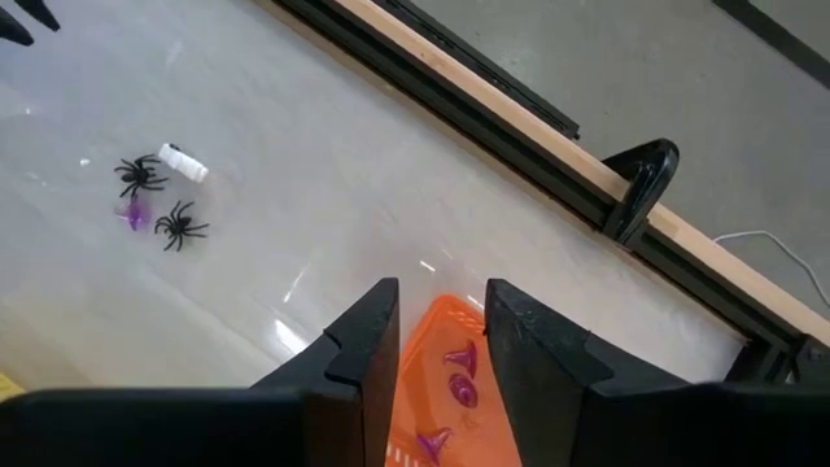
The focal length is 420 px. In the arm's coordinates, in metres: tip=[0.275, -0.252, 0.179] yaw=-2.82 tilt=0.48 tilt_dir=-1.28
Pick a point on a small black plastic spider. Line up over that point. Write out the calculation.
Small black plastic spider: at (174, 222)
Where the gripper would land: (424, 288)
Gap right in the picture ≈ -0.166 m
Gap up in the picture ≈ 0.042 m
Picture right, in the arm's axes = (cos(yaw), sin(yaw)) = (cos(-2.82), sin(-2.82)) = (-0.949, -0.316)
Picture up, in the arm's axes = (-sin(yaw), cos(yaw)) = (0.316, -0.949)
Move = gap right × picture right + gap up × picture up = -0.166 × (-0.949, -0.316) + 0.042 × (0.316, -0.949) = (0.171, 0.013) m
Goal = tip + move = (0.275, -0.252) + (0.171, 0.013) = (0.446, -0.239) m
Length of the move = √(0.171² + 0.013²) = 0.171 m
Lined up already (within 0.02 m)? 0.171 ≥ 0.02, so no
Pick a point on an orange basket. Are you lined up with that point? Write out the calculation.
Orange basket: at (428, 410)
Where the gripper would land: (424, 288)
Gap right in the picture ≈ 0.003 m
Gap up in the picture ≈ -0.080 m
Picture right, in the arm's axes = (cos(yaw), sin(yaw)) = (cos(-2.82), sin(-2.82)) = (-0.949, -0.316)
Picture up, in the arm's axes = (-sin(yaw), cos(yaw)) = (0.316, -0.949)
Move = gap right × picture right + gap up × picture up = 0.003 × (-0.949, -0.316) + (-0.080) × (0.316, -0.949) = (-0.028, 0.075) m
Goal = tip + move = (0.275, -0.252) + (-0.028, 0.075) = (0.247, -0.177) m
Length of the move = √((-0.028)² + 0.075²) = 0.080 m
Lined up (within 0.02 m)? 0.080 ≥ 0.02, so no
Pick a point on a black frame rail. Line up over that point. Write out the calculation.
Black frame rail: at (773, 357)
Where the gripper would land: (424, 288)
Gap right in the picture ≈ 0.237 m
Gap up in the picture ≈ -0.046 m
Picture right, in the arm's axes = (cos(yaw), sin(yaw)) = (cos(-2.82), sin(-2.82)) = (-0.949, -0.316)
Picture up, in the arm's axes = (-sin(yaw), cos(yaw)) = (0.316, -0.949)
Move = gap right × picture right + gap up × picture up = 0.237 × (-0.949, -0.316) + (-0.046) × (0.316, -0.949) = (-0.239, -0.031) m
Goal = tip + move = (0.275, -0.252) + (-0.239, -0.031) = (0.036, -0.283) m
Length of the move = √((-0.239)² + (-0.031)²) = 0.241 m
Lined up already (within 0.02 m)? 0.241 ≥ 0.02, so no
